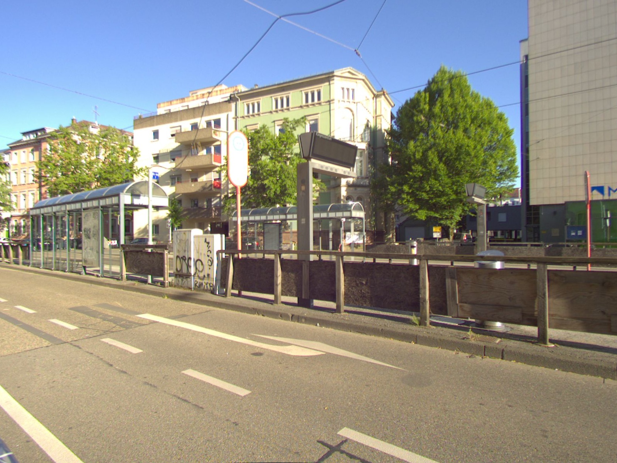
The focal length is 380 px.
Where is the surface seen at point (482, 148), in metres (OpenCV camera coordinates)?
(12.91, -6.02, 29.87)

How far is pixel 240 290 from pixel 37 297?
5.27m

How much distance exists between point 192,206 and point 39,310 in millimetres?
36597

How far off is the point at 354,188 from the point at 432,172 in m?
7.64

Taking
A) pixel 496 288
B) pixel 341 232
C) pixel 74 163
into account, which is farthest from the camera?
pixel 74 163

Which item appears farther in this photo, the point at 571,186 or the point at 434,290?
the point at 571,186

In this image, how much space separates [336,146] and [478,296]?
12.8 feet

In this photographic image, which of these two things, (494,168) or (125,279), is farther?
(494,168)

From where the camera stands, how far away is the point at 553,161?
34.4m

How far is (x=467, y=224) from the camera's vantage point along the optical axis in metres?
70.2

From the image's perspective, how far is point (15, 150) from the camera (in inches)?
2237

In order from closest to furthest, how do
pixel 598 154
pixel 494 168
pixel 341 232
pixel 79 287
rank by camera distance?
pixel 79 287 < pixel 341 232 < pixel 494 168 < pixel 598 154

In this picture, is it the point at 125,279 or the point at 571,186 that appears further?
the point at 571,186

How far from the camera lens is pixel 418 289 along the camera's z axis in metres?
5.78

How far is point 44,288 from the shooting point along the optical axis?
10.5m

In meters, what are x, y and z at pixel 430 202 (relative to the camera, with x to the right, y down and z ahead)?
(9.25, -2.18, 30.29)

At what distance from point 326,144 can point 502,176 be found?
29.9 metres

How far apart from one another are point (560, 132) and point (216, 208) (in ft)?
105

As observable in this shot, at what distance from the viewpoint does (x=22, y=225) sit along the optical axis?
56.1 metres

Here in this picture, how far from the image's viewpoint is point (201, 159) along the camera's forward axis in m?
40.1

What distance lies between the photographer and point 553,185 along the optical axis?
34370mm

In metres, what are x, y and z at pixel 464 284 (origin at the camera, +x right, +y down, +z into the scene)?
(2.09, 0.70, 5.39)

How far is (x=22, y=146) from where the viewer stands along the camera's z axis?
182 ft
